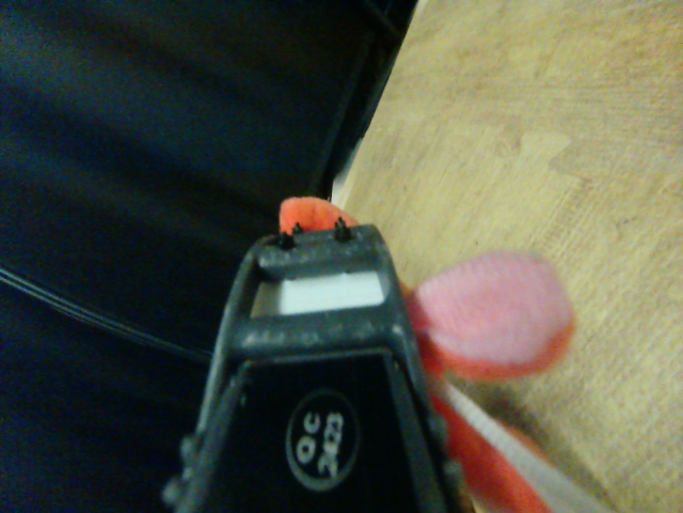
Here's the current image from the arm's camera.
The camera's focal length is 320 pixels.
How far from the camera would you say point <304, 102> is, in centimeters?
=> 73.6
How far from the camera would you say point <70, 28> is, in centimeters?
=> 61.2
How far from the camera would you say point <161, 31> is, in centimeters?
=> 64.3
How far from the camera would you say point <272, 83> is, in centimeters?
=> 71.2
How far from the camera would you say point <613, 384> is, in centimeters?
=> 12.5
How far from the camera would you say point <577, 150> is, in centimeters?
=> 18.0
